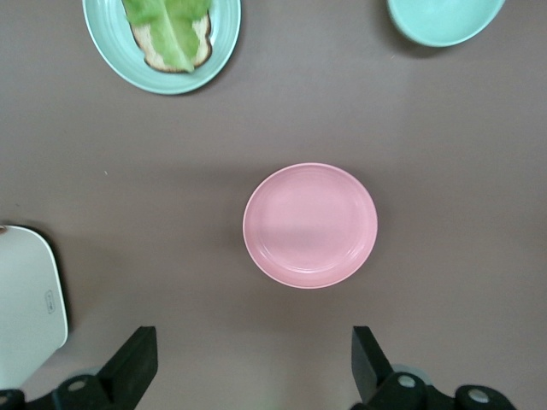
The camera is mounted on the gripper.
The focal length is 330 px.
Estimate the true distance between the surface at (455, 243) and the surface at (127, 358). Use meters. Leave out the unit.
0.519
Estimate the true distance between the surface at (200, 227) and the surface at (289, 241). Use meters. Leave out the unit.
0.142
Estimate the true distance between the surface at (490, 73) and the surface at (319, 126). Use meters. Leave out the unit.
0.239
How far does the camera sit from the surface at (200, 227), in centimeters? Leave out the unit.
52.3
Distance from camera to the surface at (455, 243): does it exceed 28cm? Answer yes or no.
Yes.
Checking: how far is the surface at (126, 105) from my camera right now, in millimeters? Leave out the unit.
472
